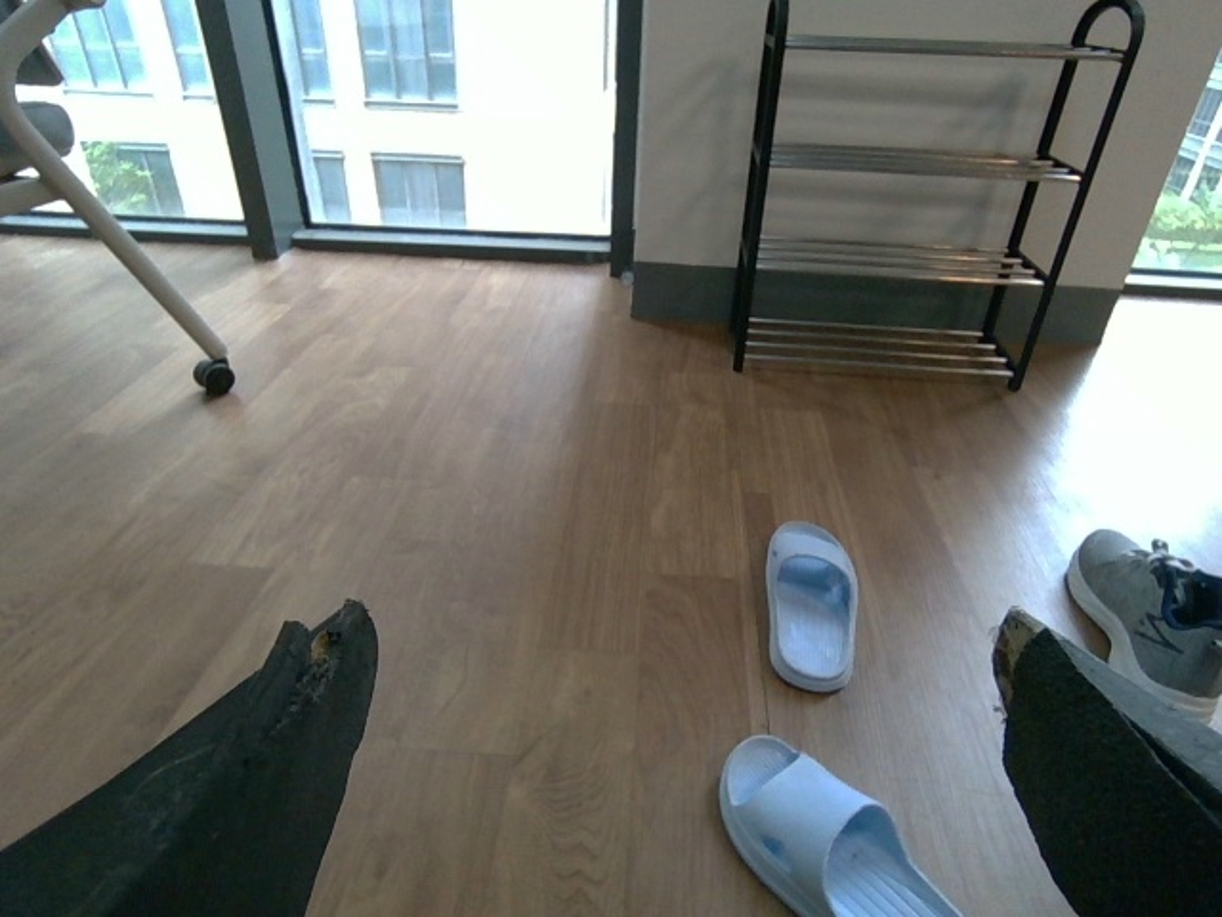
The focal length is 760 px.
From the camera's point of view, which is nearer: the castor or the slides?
The slides, I think.
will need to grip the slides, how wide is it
roughly 3.5 in
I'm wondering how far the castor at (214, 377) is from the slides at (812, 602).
Roughly 39.2 in.
